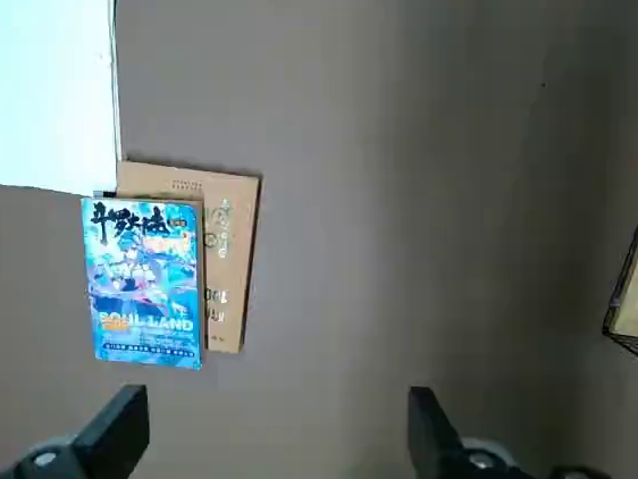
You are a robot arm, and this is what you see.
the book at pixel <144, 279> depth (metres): 0.530
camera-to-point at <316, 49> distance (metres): 0.507
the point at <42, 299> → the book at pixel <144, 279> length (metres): 0.171
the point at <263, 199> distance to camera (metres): 0.546
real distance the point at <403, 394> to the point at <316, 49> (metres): 0.458
